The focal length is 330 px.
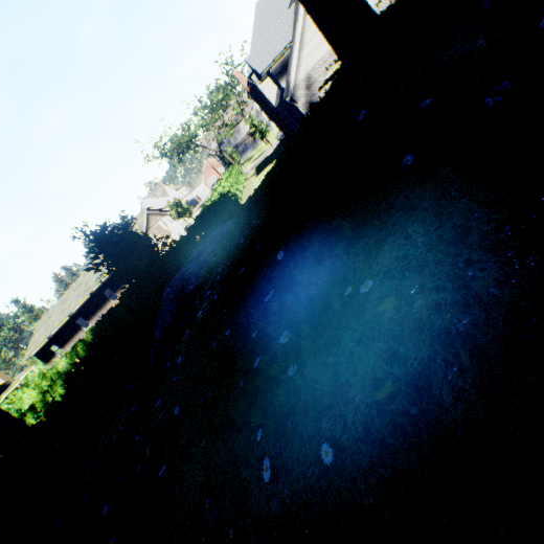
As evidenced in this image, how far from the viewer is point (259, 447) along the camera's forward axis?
5.22 ft

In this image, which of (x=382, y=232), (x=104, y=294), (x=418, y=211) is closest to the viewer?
(x=418, y=211)

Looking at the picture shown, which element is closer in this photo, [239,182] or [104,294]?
[104,294]

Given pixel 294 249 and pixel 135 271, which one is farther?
pixel 135 271

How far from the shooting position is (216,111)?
1845 inches

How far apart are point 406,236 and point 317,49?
879 inches

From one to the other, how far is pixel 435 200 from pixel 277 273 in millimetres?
1079

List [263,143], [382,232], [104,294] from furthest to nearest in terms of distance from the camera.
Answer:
[263,143] > [104,294] > [382,232]

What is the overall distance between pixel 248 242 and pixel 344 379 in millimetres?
2286

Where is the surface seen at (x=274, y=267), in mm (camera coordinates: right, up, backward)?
(14, 35, -2356)

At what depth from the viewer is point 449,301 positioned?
1.12 meters

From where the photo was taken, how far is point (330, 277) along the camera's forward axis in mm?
1618

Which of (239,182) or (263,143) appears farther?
(263,143)

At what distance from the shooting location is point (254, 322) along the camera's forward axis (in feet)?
7.32

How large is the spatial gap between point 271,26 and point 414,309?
3475 centimetres

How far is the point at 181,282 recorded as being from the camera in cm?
973

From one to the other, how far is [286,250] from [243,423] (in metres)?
1.13

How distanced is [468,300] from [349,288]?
48 cm

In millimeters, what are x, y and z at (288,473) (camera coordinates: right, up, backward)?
(60, -787, -1349)

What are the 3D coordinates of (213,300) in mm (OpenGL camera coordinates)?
(-701, -342, -3983)

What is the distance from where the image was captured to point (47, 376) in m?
22.6

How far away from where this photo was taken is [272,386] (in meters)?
1.68

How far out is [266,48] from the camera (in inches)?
821
